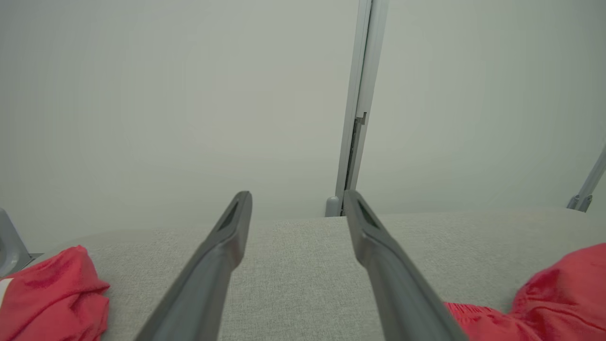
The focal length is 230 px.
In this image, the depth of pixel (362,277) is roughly 27.7 cm.
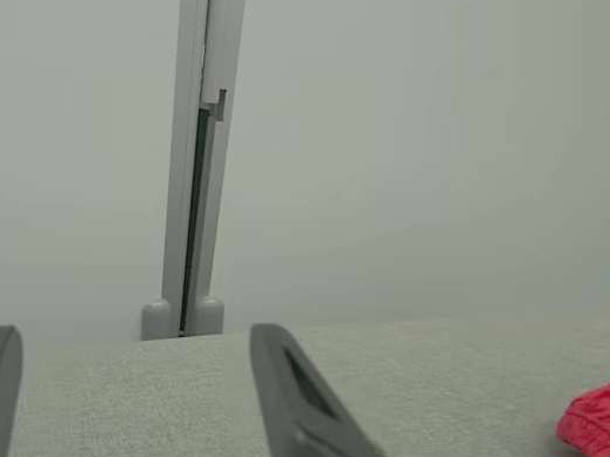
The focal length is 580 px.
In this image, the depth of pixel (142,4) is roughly 60.8 cm.
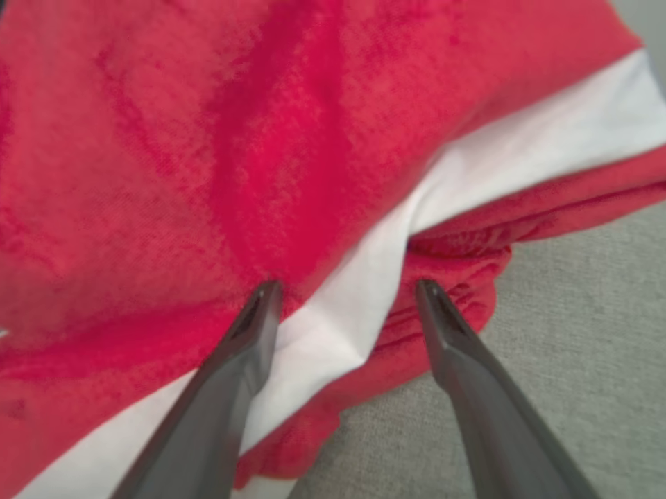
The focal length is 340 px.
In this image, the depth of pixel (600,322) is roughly 12.1 cm.
